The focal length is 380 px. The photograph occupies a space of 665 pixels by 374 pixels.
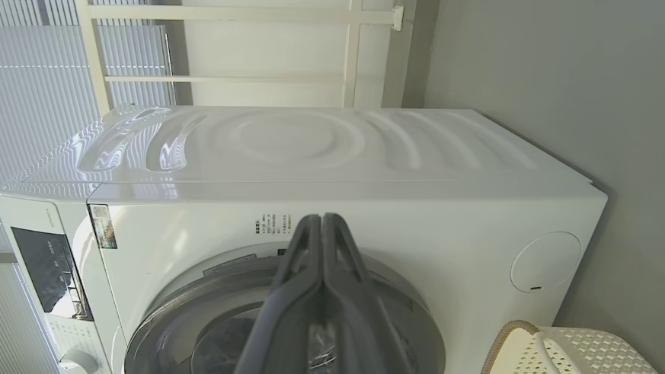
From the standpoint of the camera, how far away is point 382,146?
55.4 centimetres

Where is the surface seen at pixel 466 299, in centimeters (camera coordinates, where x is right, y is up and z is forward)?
(19.5, -16.3, 57.1)

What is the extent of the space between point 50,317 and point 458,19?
103.8cm

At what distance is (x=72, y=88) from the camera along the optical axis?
1157 mm

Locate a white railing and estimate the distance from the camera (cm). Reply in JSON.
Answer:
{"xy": [234, 12], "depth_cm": 105.0}

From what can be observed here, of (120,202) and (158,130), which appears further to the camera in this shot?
(158,130)

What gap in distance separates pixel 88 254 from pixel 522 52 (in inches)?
30.79

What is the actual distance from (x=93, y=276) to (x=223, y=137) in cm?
25.0

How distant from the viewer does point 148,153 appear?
50.5 cm

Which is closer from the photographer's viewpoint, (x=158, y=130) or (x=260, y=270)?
(x=260, y=270)

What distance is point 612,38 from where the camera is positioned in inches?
19.89

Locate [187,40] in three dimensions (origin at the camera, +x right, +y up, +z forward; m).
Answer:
(-0.442, 0.448, 1.100)

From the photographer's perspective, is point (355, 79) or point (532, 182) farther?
point (355, 79)

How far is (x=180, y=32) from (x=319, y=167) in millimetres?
864

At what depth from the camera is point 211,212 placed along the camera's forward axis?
436 mm

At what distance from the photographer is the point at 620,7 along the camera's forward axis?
48.5 cm

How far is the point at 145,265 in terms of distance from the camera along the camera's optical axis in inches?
18.21

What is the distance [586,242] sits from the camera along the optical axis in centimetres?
53.9
